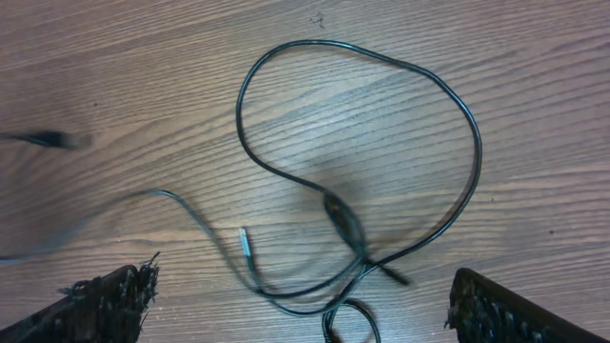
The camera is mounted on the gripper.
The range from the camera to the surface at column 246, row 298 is 0.325 metres.
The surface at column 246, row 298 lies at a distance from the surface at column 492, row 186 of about 0.272 metres.
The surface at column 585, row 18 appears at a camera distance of 0.285 metres.
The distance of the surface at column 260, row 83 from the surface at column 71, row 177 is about 0.239 metres.
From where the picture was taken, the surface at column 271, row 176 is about 0.320 metres away.
